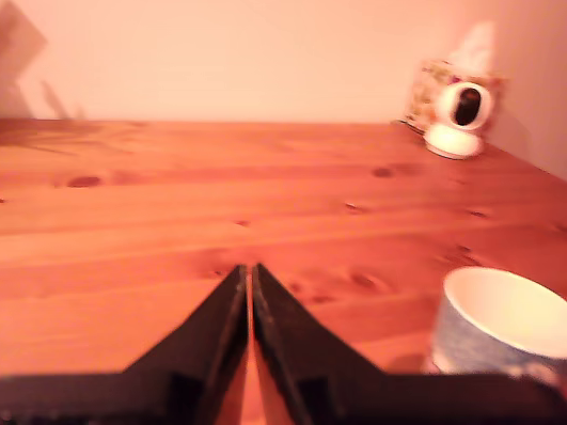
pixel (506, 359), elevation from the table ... 0.070 metres.
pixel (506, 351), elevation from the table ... 0.075 metres.
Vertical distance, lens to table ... 0.259 metres.
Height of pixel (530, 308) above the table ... 0.065 metres.
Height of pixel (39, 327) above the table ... 0.000 metres.
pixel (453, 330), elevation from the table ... 0.065 metres.
